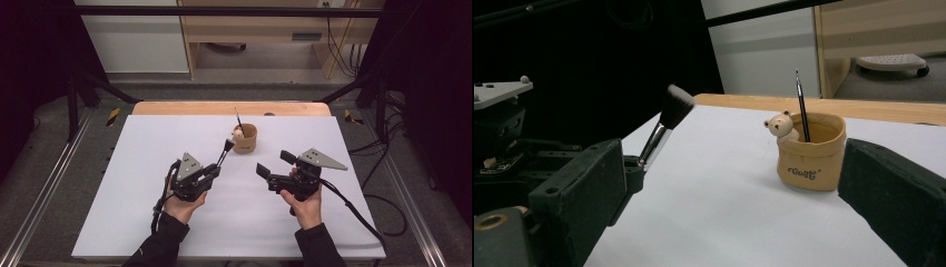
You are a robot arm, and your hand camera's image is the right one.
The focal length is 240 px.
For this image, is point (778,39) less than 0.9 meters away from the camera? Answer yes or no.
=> No
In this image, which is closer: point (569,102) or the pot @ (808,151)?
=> Looks like the pot @ (808,151).
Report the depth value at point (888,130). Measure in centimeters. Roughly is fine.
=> Around 35 centimeters.
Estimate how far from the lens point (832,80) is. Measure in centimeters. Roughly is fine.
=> Point (832,80) sits about 158 centimeters away.
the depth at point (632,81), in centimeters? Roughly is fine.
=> It's about 146 centimeters away.
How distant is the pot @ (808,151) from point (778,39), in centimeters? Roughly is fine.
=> Just about 137 centimeters.
